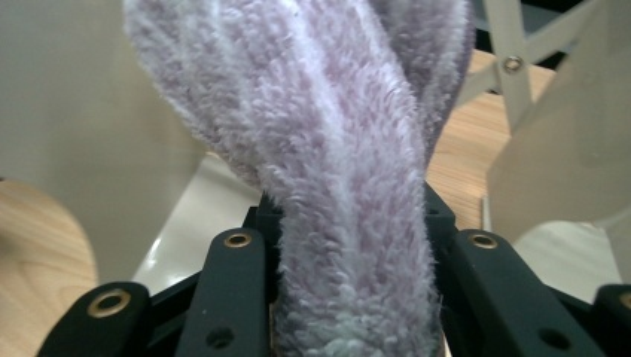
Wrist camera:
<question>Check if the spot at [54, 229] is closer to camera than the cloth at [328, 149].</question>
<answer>No.</answer>
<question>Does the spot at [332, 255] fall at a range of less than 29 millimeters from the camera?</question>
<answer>No.</answer>
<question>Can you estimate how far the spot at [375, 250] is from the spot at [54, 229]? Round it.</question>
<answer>21 centimeters.</answer>
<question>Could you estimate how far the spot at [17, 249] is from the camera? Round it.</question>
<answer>18 centimeters.</answer>
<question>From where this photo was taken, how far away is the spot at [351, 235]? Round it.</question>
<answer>6 centimeters.</answer>
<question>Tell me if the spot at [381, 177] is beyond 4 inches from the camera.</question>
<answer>No.</answer>
